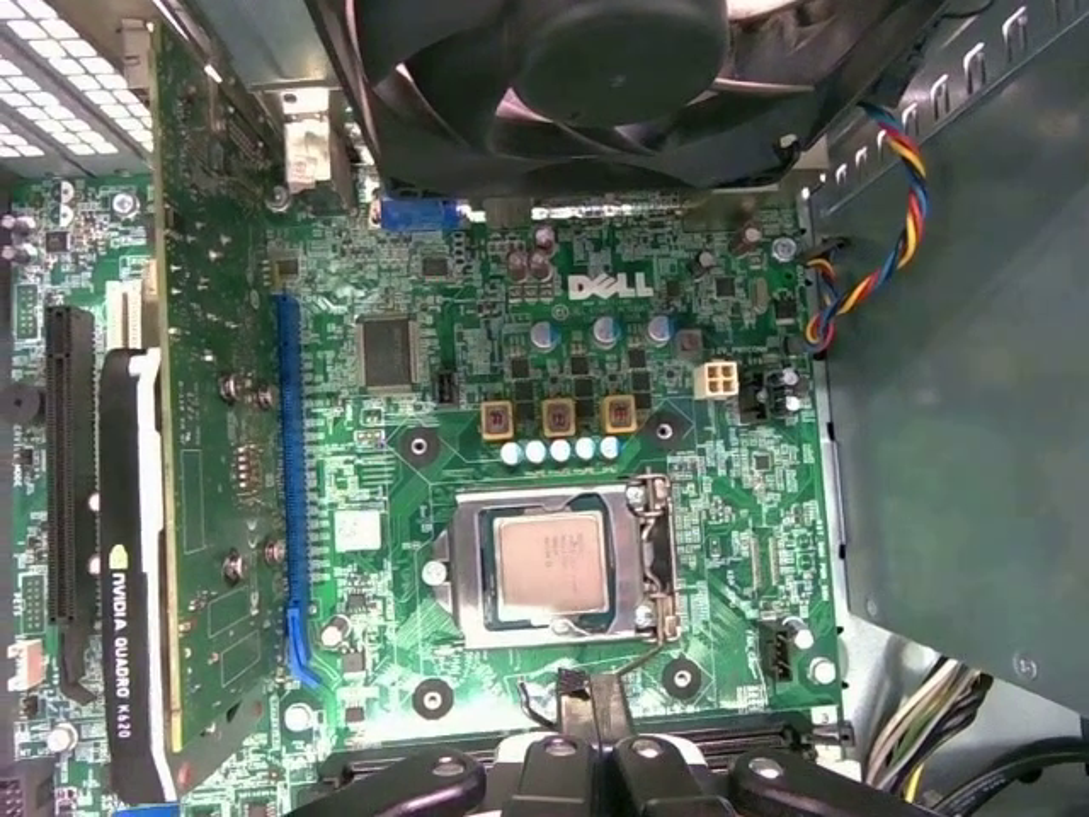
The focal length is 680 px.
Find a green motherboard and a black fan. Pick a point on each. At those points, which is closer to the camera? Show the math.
Green motherboard: at (501, 375), depth ≈ 20.8 cm
Black fan: at (489, 97), depth ≈ 13.4 cm
Compare the depths: 13.4 < 20.8
Closer: black fan
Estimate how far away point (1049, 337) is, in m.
0.131
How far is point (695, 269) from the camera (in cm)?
20.6
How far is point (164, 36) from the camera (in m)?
0.140
